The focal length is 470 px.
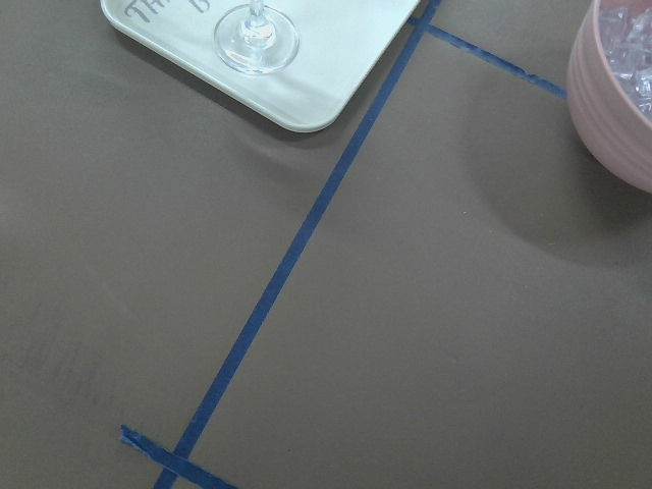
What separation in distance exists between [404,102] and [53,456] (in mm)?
357

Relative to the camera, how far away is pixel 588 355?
342 mm

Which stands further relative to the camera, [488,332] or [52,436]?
[488,332]

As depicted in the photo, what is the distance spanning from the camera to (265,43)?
15.45 inches

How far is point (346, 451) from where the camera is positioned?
305 mm

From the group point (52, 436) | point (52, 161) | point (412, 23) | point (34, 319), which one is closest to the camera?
point (52, 436)

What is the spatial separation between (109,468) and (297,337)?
0.14 metres

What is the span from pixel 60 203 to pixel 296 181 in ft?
0.56

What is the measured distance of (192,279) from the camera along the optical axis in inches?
13.02

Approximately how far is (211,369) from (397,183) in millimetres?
194

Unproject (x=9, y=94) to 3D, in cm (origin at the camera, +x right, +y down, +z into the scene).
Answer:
(-24.3, -11.8, 36.2)

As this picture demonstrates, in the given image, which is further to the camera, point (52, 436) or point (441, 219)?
point (441, 219)

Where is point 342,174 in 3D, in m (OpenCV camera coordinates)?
(0.013, -0.057, 0.369)

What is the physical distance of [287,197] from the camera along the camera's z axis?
0.36 m

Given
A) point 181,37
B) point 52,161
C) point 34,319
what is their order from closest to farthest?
point 34,319 < point 52,161 < point 181,37

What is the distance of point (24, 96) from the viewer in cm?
36.2

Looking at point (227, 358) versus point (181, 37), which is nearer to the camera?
point (227, 358)

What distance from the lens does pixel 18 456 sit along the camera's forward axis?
285 millimetres

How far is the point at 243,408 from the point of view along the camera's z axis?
0.31 meters

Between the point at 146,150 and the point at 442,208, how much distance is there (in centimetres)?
23.1

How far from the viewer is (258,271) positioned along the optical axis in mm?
337

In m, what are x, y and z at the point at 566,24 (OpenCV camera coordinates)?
(0.226, -0.209, 0.443)

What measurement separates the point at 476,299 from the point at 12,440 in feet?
1.04
